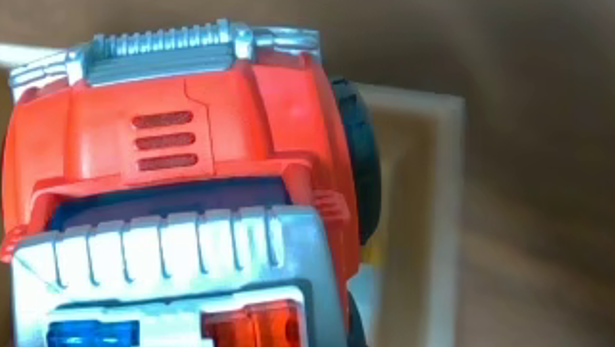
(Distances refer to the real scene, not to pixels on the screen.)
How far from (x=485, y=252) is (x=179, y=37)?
0.267 m

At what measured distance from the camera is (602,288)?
0.334 m

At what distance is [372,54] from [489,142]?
0.249 ft

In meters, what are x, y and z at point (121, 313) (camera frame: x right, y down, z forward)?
(-0.022, 0.017, 0.072)

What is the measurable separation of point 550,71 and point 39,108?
0.323 meters

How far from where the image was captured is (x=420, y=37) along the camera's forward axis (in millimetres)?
357

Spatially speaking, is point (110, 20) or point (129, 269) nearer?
point (129, 269)

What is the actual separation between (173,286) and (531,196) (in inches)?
11.67

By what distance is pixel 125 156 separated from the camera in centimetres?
8.3

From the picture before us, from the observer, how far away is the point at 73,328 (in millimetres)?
71

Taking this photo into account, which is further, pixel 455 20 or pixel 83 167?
pixel 455 20

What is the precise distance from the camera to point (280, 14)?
353 mm

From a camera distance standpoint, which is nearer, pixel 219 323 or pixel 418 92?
pixel 219 323

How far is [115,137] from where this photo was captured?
8.3 centimetres

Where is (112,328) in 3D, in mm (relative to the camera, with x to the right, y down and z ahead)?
(-23, 19, 72)

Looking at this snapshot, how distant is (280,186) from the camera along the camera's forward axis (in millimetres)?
84

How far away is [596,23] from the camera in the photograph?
0.368 m

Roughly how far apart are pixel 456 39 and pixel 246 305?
1.016 feet

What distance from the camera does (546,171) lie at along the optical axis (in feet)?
1.134

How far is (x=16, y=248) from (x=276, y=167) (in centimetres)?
3.6

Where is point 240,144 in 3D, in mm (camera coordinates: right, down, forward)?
(-9, -4, 85)
